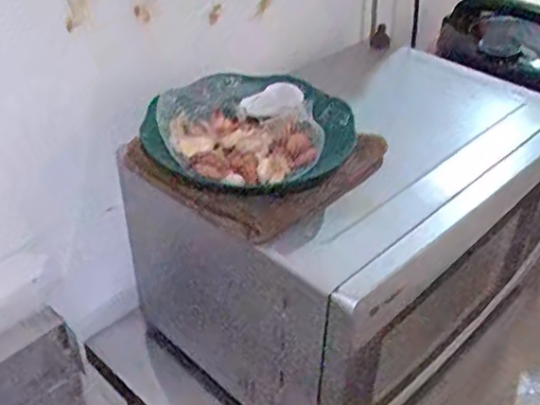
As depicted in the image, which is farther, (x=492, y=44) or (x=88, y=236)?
(x=492, y=44)

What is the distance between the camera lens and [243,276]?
0.59m

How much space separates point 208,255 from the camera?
0.62 metres

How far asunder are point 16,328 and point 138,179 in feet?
0.86

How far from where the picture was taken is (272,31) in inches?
44.10

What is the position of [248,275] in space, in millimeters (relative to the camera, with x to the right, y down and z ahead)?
(-21, 69, 589)

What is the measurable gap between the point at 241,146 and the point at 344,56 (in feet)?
1.54

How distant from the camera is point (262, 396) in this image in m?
0.68

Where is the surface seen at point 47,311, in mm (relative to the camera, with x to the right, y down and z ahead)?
(-268, 132, 755)

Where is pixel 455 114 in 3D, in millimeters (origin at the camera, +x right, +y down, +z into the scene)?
(273, -129, 923)

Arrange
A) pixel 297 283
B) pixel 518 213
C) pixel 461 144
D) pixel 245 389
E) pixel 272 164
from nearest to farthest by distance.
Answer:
pixel 297 283 → pixel 272 164 → pixel 245 389 → pixel 518 213 → pixel 461 144

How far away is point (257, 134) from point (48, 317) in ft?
1.16

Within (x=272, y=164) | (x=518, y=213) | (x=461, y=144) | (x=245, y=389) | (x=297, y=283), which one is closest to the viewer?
(x=297, y=283)

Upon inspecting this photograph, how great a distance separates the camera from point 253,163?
0.59m

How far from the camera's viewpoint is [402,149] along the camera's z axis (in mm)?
1046

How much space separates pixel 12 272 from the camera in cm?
73.6

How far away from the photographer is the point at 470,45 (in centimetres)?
102.1

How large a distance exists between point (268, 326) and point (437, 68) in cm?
48.2

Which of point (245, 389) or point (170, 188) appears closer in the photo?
point (170, 188)

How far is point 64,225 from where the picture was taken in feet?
2.45

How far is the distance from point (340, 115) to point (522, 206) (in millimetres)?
293

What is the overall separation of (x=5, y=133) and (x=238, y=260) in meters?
0.33

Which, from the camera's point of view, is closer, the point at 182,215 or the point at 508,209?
the point at 182,215
